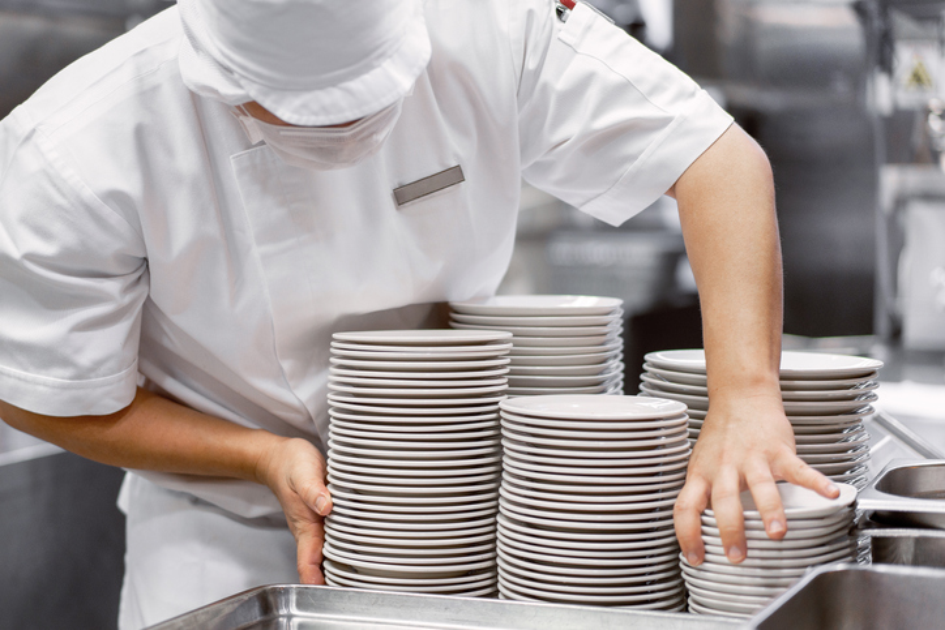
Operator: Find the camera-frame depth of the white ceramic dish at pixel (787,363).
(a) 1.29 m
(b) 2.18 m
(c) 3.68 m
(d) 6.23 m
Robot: a
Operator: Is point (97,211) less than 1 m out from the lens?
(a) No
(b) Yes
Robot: a
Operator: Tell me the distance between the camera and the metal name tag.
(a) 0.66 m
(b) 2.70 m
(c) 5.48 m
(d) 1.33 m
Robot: d
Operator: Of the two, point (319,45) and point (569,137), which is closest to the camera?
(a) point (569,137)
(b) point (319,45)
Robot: b
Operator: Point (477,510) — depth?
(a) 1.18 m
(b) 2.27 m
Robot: a
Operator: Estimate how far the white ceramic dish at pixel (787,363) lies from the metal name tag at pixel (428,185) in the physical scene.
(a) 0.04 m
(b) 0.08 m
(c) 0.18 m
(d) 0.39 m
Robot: d
